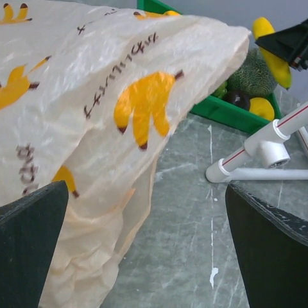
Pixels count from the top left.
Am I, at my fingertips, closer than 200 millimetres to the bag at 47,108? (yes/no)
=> yes
